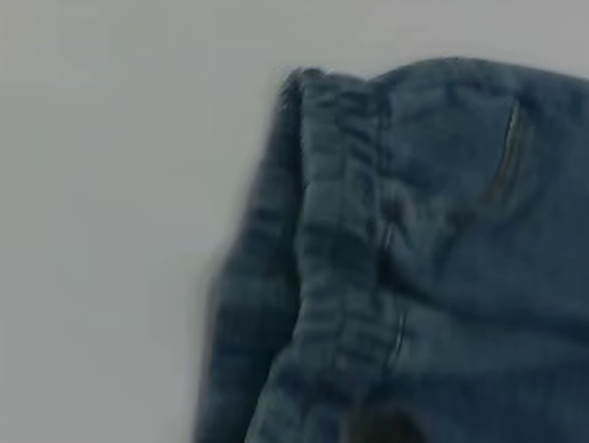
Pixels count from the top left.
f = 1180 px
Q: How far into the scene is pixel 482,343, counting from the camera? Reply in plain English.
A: Looking through the camera, pixel 482,343 is about 544 mm away.
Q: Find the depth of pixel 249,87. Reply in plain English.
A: From the lens, pixel 249,87 is about 587 mm away.
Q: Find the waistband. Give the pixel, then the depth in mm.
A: 318,316, 516 mm
